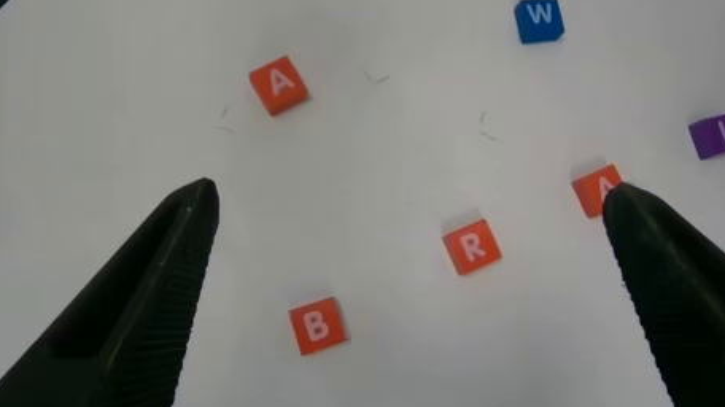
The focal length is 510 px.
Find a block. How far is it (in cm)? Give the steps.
Pixel: (275, 80)
Edge pixels: (268, 65), (291, 106)
Span in pixels = sqrt((291 - 268)**2 + (106 - 65)**2) = 47 px
Actual span ~ 3.2 cm
Depth = focal length * actual span / span in pixels = 510 * 3.2 / 47 = 34.7 cm
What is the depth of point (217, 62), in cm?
36.0
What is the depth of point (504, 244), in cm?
36.5
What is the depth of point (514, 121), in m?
0.383
